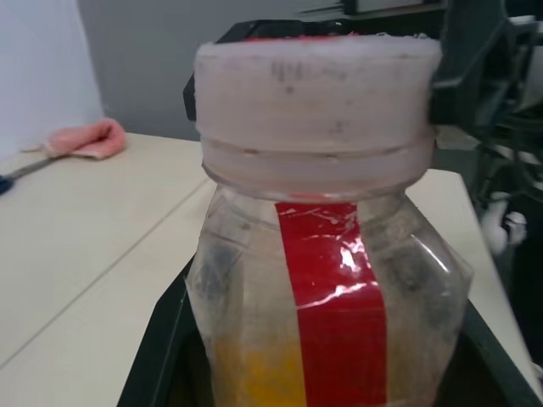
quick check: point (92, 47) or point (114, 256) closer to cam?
Point (114, 256).
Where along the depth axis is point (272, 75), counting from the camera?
5.9 centimeters.
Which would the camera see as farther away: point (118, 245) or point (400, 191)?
Point (118, 245).
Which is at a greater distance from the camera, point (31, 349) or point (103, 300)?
Point (103, 300).
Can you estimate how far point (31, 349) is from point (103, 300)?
6.2 centimeters.
